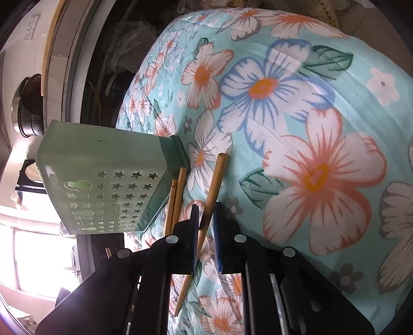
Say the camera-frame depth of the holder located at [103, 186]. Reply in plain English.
Relative to the camera, the holder located at [103, 186] sits at a depth of 12.5 cm.
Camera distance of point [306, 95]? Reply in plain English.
From the viewpoint of this photo, point [306, 95] is 5.8 cm away.
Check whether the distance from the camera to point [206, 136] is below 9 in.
Yes
